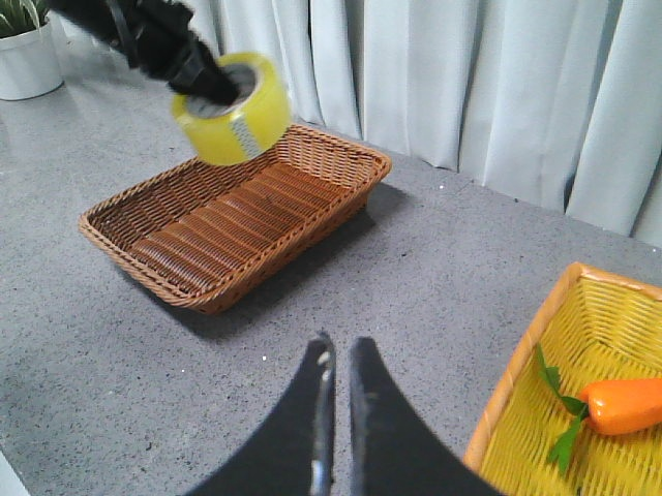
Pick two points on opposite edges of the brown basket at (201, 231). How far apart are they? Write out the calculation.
True span ~ 33.6 cm
Opposite edges: (128, 272), (378, 152)
Apparent span = sqrt((378 - 128)**2 + (272 - 152)**2) = 277 px
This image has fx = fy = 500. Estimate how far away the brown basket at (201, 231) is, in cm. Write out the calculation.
Depth = focal length * true span / apparent span = 500 * 33.6 / 277 = 60.6 cm
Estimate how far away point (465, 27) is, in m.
0.623
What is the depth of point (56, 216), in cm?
72.3
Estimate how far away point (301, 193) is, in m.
0.701
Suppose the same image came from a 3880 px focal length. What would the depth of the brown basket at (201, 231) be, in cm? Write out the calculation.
Depth = focal length * true span / apparent span = 3880 * 33.6 / 277 = 470.6 cm
